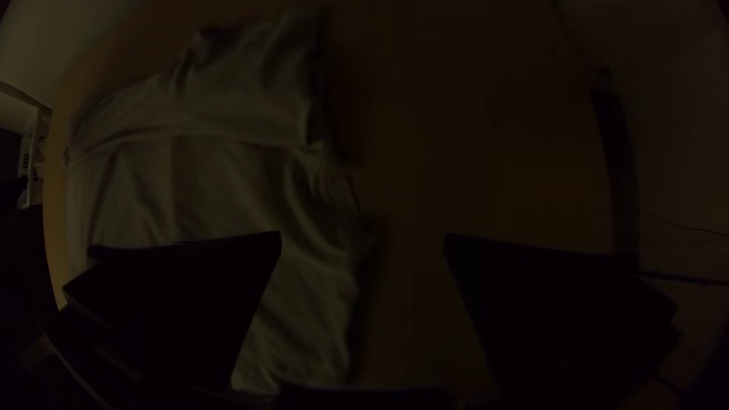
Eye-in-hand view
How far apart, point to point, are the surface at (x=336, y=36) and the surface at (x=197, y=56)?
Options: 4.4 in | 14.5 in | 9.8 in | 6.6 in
6.6 in
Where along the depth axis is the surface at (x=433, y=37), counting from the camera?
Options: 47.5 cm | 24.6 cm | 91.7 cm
24.6 cm
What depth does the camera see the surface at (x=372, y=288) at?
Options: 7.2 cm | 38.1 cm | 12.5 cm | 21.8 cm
21.8 cm
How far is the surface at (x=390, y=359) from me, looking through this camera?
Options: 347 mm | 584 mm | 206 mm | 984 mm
206 mm
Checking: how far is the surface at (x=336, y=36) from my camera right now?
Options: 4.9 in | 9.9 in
9.9 in
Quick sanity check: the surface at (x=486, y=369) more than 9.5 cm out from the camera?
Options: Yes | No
Yes
